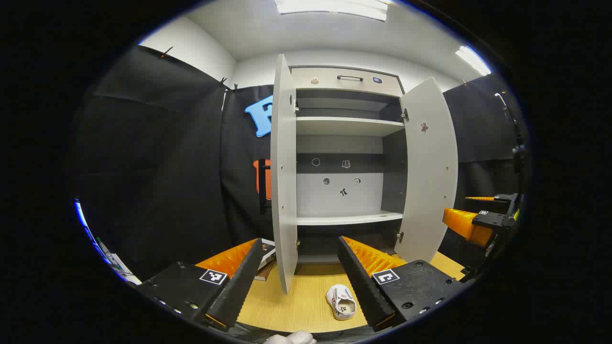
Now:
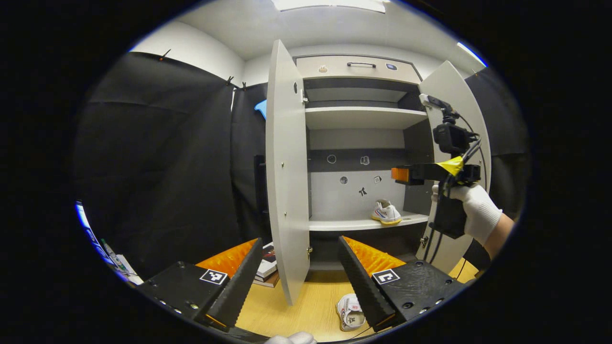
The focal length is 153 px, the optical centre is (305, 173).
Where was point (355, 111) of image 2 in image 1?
[340, 121]
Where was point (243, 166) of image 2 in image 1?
[231, 166]
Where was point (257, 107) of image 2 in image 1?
[247, 109]
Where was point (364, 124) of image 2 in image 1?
[347, 131]
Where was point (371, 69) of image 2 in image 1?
[358, 82]
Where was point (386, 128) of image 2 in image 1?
[367, 135]
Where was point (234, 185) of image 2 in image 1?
[222, 184]
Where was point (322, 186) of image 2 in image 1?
[307, 186]
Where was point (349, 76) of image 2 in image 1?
[338, 89]
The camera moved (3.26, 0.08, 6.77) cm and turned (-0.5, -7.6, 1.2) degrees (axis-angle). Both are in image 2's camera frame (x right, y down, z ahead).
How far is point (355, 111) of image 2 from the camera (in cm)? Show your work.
In image 1: (340, 121)
Lens distortion: too large to triangulate
Estimated depth: about 45.5 cm
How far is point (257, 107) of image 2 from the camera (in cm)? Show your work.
In image 1: (247, 109)
Lens distortion: too large to triangulate
Estimated depth: about 91.0 cm
